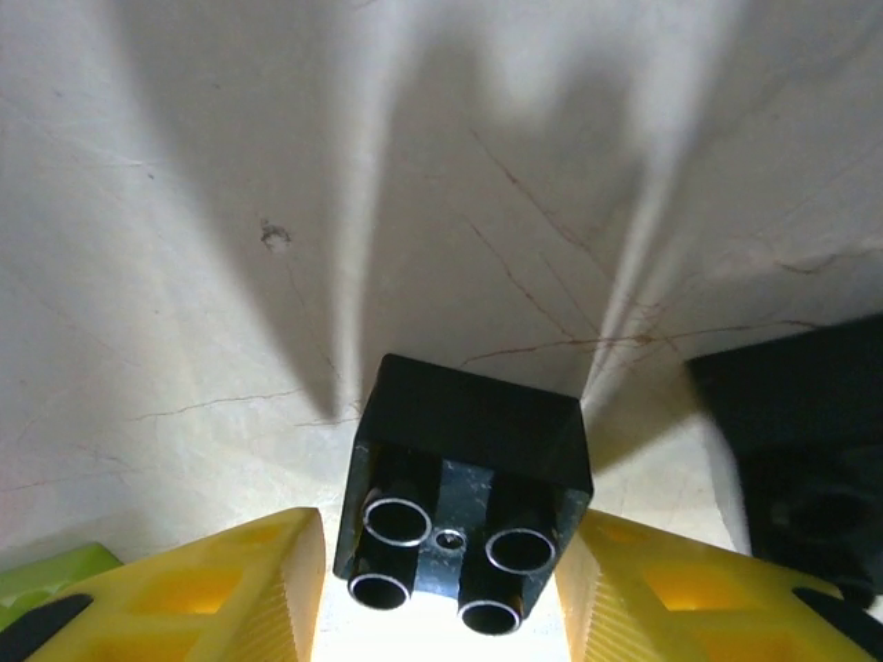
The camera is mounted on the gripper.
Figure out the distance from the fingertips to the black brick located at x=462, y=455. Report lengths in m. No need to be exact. The gap is 0.03 m.
